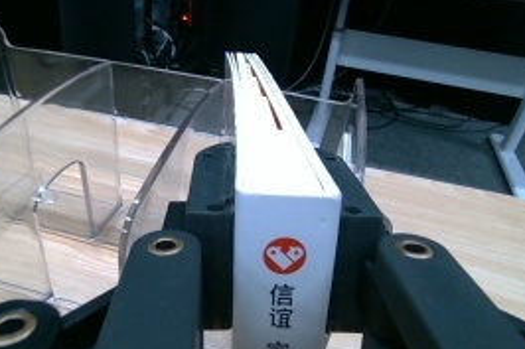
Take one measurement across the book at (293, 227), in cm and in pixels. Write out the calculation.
Actual size ≈ 1.8 cm
Opposite edges: (233, 228), (336, 227)
Size in the image = sqrt((336 - 233)^2 + (228 - 227)^2) = 103 px
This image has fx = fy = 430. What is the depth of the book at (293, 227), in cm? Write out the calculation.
Distance = focal length * actual size / size in the image = 430 * 1.8 / 103 = 7.5 cm
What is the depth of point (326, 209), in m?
0.07
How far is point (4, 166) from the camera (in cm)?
20.4
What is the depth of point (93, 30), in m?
1.18
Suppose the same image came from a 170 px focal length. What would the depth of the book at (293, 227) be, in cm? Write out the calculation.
Distance = focal length * actual size / size in the image = 170 * 1.8 / 103 = 3.0 cm
